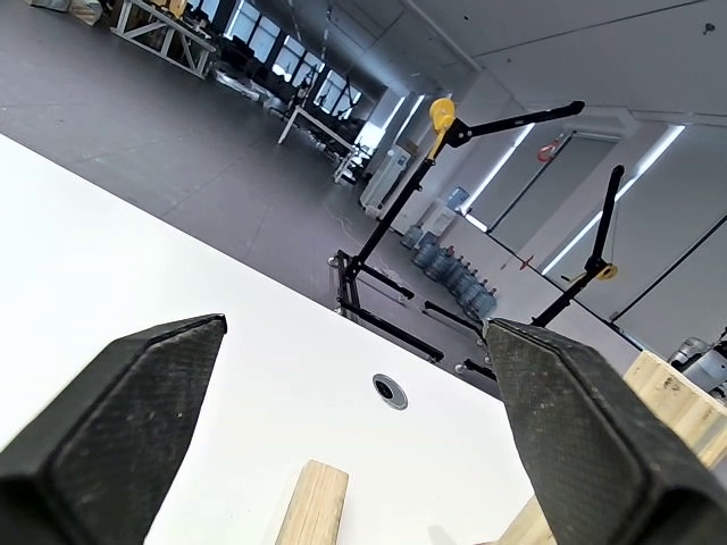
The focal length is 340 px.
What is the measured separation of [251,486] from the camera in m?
0.245

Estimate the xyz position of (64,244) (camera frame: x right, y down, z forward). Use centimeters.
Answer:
(-27.7, -4.9, 32.0)

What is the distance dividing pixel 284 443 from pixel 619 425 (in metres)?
0.278

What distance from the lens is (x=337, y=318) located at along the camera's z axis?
1.733 feet

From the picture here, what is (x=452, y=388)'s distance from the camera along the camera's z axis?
0.572 m

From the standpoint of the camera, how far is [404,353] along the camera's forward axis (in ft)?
1.864

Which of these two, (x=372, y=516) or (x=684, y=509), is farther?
(x=372, y=516)

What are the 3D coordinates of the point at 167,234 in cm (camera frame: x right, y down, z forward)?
(-24.4, -7.9, 43.1)

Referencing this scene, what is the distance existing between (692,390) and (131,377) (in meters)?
0.201

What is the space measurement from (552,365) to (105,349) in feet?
0.284

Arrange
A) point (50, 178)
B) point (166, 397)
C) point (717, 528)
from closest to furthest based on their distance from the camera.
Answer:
point (717, 528) → point (166, 397) → point (50, 178)

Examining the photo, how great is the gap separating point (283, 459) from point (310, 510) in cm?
5.3

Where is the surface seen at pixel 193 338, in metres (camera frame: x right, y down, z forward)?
(-0.040, 0.010, 0.081)

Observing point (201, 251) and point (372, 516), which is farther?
point (201, 251)

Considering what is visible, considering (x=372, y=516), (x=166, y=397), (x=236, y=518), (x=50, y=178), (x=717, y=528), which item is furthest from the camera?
(x=50, y=178)

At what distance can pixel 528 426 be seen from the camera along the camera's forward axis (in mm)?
76

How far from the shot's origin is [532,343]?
0.076 metres

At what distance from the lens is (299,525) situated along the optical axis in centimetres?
22.1

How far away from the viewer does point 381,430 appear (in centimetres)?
38.0

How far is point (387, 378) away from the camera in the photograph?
47.4 cm

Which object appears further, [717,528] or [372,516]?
[372,516]

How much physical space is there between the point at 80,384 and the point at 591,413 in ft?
0.279
